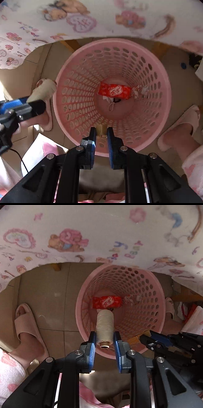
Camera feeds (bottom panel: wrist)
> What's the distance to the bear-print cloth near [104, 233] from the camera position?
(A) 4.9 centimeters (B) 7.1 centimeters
(A)
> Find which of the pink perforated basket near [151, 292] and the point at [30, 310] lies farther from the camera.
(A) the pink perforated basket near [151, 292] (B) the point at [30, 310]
(B)
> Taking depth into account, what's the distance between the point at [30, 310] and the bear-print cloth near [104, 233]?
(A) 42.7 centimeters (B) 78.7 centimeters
(A)
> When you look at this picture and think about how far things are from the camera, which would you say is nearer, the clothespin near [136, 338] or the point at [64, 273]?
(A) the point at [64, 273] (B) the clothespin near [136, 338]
(B)
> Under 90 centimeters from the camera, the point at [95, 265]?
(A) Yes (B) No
(A)
